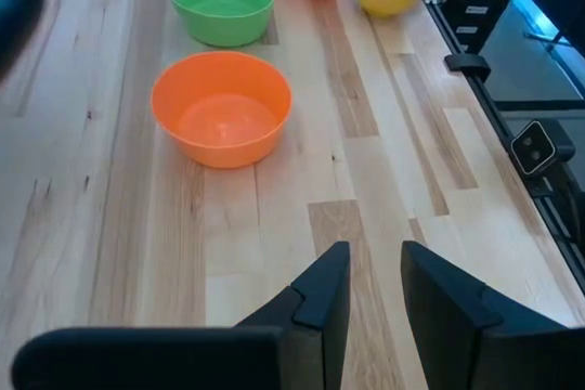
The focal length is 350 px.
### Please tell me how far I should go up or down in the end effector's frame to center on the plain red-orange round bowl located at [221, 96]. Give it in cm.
3.1 cm up

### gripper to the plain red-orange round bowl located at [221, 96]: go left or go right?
left

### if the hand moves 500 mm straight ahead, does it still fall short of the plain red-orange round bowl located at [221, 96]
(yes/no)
no

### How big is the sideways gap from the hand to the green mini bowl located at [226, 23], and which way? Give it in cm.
14.0 cm to the left

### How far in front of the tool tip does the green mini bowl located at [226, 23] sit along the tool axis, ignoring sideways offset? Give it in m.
about 0.322 m

